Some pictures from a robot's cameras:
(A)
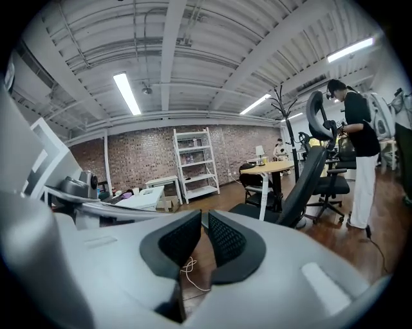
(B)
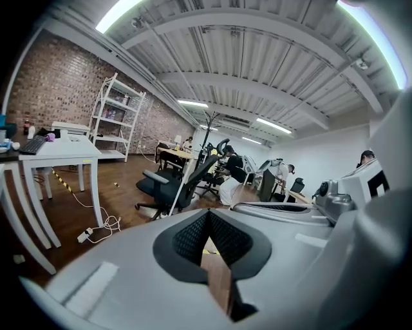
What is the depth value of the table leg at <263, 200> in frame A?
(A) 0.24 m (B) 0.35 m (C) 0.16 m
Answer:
(B) 0.35 m
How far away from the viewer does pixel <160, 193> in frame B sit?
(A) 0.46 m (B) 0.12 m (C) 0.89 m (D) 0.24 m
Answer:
(C) 0.89 m
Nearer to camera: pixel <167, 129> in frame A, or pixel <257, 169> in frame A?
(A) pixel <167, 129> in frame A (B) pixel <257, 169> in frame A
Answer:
(B) pixel <257, 169> in frame A
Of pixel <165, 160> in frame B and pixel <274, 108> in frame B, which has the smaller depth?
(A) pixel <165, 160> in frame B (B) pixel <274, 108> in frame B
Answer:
(A) pixel <165, 160> in frame B
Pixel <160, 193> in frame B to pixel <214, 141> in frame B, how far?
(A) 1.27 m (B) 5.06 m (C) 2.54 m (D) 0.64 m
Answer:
(B) 5.06 m
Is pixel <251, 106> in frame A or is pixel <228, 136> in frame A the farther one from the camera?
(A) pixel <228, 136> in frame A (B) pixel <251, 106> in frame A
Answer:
(A) pixel <228, 136> in frame A
